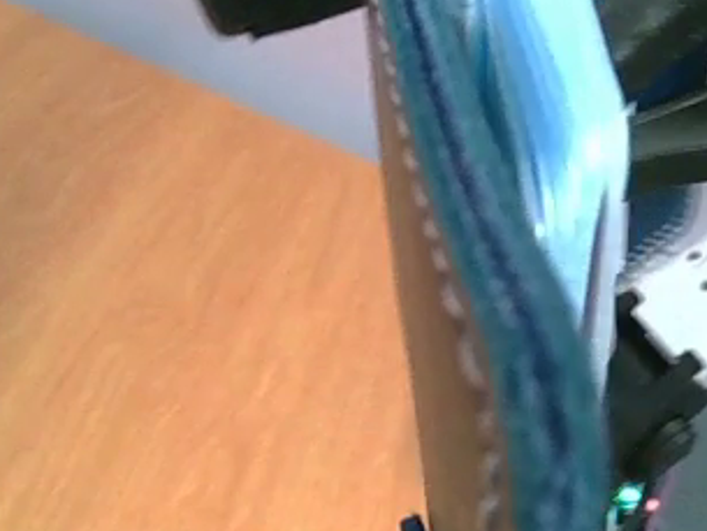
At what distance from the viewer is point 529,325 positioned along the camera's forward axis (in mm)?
49

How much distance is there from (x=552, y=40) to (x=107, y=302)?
0.53 metres

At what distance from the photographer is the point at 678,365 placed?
1.439 feet

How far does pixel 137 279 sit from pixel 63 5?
30.7cm

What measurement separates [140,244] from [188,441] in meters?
0.15

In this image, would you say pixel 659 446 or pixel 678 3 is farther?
pixel 659 446

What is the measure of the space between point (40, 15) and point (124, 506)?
0.45 m

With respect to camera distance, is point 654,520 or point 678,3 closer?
point 678,3

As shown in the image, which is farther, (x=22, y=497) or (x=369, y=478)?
(x=369, y=478)

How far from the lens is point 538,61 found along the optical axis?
2.51 inches

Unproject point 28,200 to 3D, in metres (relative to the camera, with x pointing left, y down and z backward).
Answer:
(0.203, -0.041, -0.611)

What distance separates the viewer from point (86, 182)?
0.64m

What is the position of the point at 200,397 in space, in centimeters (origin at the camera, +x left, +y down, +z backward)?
(8.6, 7.6, -53.6)

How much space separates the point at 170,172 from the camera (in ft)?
2.21

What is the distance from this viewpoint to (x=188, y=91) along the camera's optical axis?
2.465ft

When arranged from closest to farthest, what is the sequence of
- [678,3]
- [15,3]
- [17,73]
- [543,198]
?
[543,198] → [678,3] → [17,73] → [15,3]

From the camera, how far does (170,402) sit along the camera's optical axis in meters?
0.53

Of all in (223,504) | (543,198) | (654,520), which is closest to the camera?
(543,198)

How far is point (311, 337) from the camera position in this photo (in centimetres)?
59.8

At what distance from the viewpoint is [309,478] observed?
51.7 cm

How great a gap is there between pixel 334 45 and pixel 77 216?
0.813 feet

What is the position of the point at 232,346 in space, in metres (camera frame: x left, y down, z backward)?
(0.072, 0.050, -0.571)

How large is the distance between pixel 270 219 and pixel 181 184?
0.214ft
